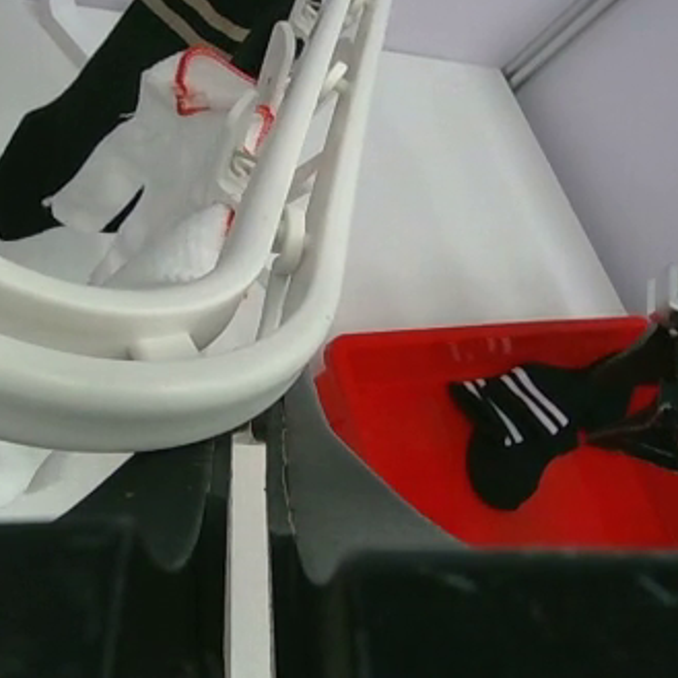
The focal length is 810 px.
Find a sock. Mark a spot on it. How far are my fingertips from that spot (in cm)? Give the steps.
Where the fingertips would meet: at (250, 383), depth ≈ 14.9 cm
Sock: at (526, 413), depth ≈ 70.1 cm
Ahead = object depth − fingertip depth = 70.1 − 14.9 = 55.2 cm
Right of the fingertips ≈ 24.4 cm
Down from the fingertips ≈ 9.7 cm
Straight-line distance = √(ahead² + right² + down²) = √(55.2² + 24.4² + 9.7²) = 61.1 cm
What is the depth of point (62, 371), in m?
0.10
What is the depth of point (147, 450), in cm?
10.5
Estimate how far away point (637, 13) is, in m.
0.97
